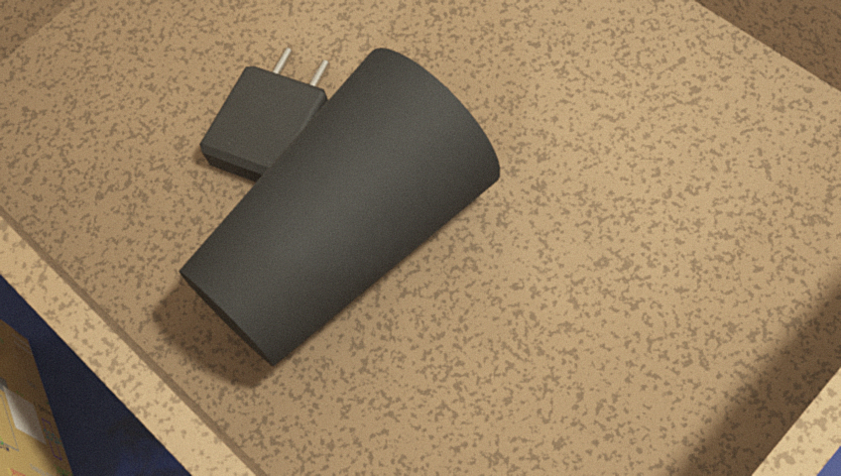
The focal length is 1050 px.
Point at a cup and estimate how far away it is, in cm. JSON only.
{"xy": [343, 204], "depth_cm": 37.8}
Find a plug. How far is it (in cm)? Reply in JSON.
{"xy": [262, 118], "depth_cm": 45.2}
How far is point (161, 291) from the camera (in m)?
0.442
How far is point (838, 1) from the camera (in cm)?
40.6
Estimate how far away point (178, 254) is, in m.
0.449
